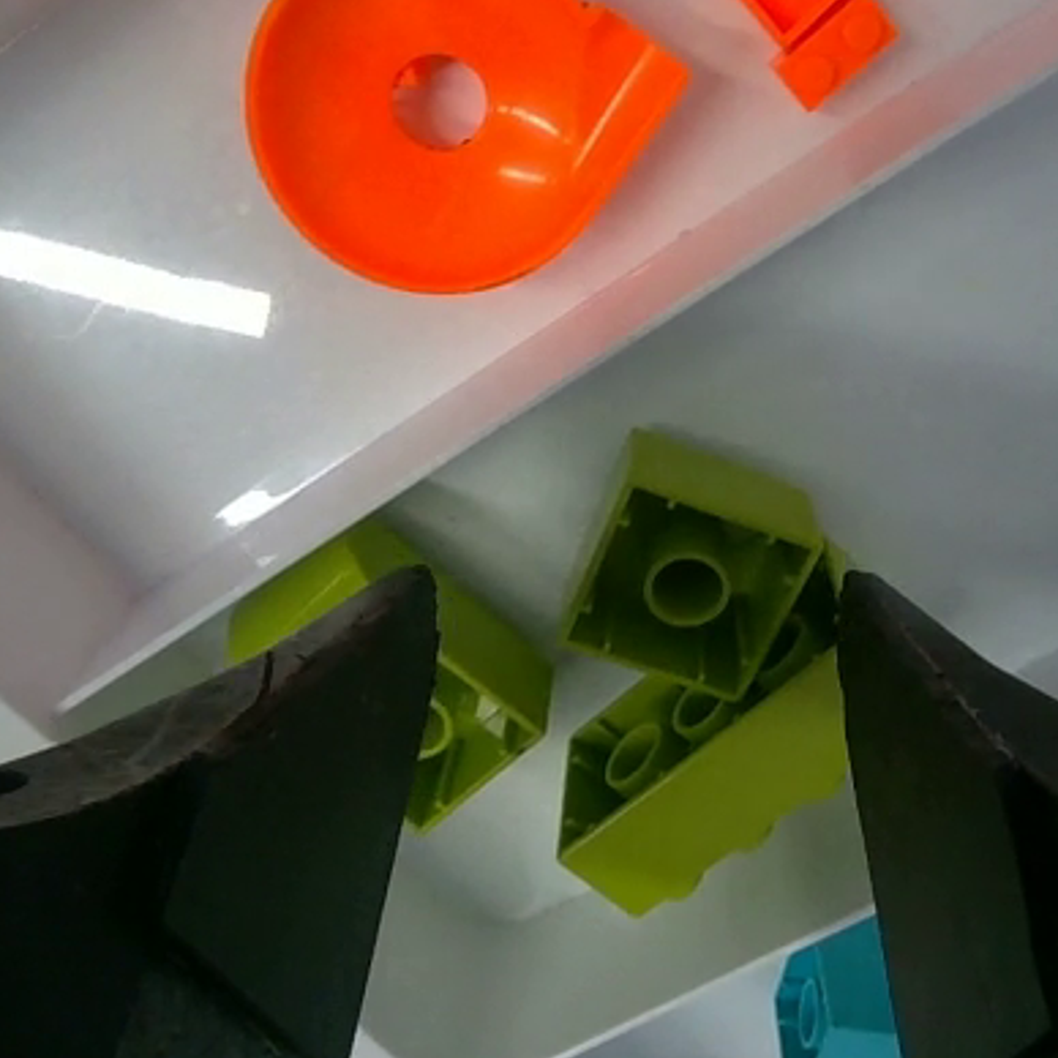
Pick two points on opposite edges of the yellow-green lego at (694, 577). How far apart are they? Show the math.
Real size ≈ 3.6 cm
Opposite edges: (659, 676), (737, 463)
Apparent size = √((737 - 659)² + (676 - 463)²) = 227 px
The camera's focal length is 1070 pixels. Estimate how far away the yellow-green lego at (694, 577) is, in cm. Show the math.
Depth = focal length · real size / apparent size = 1070 · 3.6 / 227 = 17.0 cm
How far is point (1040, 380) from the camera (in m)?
0.174
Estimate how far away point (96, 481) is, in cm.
17.9
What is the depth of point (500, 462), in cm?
17.9
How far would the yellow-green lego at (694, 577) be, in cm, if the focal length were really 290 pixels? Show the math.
Depth = focal length · real size / apparent size = 290 · 3.6 / 227 = 4.6 cm
